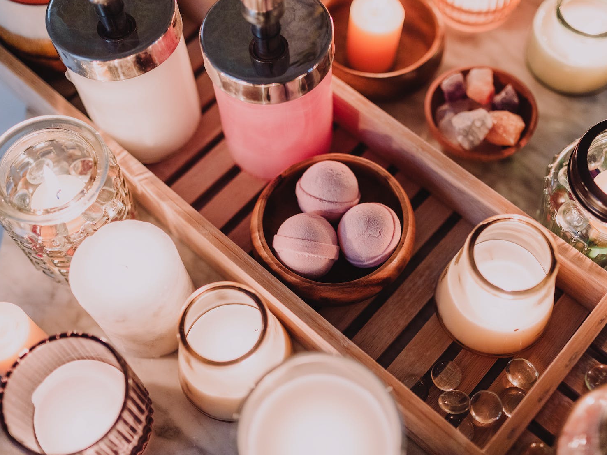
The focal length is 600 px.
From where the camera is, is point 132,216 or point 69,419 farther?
point 132,216

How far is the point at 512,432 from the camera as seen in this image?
45 centimetres

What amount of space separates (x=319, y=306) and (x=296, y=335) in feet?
0.11

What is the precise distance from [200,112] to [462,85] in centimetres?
27

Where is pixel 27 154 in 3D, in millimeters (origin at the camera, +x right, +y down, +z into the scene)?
(-263, -69, 569)

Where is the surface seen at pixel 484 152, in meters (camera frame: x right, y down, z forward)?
(0.18, -0.07, 0.60)

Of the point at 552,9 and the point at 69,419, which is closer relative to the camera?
the point at 69,419

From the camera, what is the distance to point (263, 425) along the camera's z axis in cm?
41

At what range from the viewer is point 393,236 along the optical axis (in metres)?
0.50

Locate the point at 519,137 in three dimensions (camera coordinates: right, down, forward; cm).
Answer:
(21, -9, 59)

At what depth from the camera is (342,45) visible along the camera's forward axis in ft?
2.19

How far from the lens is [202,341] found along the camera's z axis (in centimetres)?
51

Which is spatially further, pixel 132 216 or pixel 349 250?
pixel 132 216

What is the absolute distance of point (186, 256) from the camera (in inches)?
23.9

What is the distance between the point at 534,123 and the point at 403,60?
0.53 feet

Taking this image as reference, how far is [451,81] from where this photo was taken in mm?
608

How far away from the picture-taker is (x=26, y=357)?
18.6 inches

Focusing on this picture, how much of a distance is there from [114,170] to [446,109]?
33 centimetres

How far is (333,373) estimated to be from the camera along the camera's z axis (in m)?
0.41

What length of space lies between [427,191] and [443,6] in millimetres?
228

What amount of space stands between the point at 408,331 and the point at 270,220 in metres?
0.16
